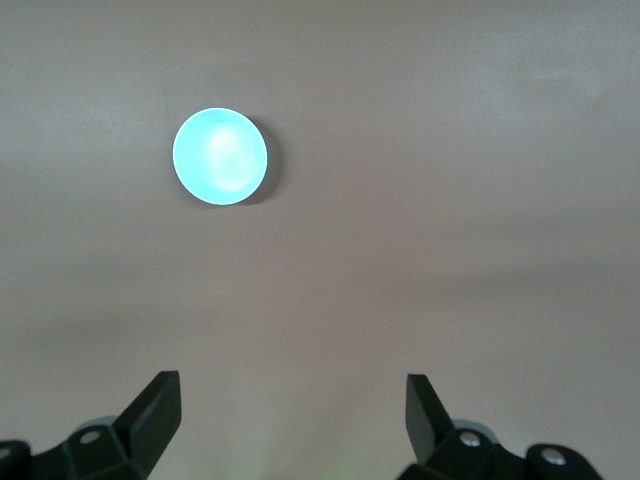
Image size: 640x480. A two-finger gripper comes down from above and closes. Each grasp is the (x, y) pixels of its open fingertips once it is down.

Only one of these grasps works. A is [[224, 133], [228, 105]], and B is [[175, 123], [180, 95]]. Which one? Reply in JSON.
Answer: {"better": "A", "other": "misses"}

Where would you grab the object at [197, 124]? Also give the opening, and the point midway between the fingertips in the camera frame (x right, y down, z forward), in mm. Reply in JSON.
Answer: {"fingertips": [[218, 102], [222, 136]], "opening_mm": 43, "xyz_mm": [-134, -161, 509]}

